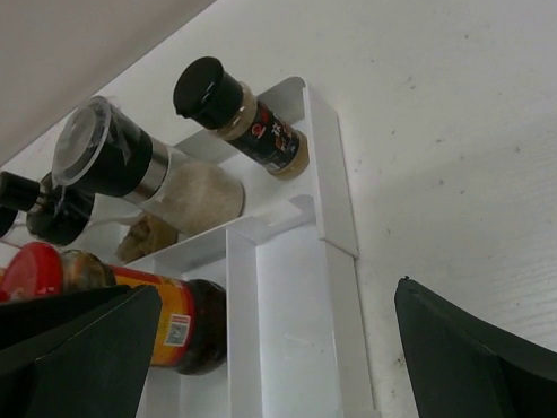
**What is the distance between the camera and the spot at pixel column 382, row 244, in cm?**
Its depth is about 28.0 centimetres.

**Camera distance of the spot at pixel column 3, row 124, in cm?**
I'd estimate 75.0 centimetres.

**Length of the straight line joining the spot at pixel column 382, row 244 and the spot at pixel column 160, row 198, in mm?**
Looks like 157 millimetres.

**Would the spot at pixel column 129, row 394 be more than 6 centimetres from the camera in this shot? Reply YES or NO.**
YES

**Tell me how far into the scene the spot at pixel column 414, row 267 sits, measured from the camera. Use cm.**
Around 26.2 centimetres.

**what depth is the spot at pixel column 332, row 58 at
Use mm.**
Around 371 millimetres.

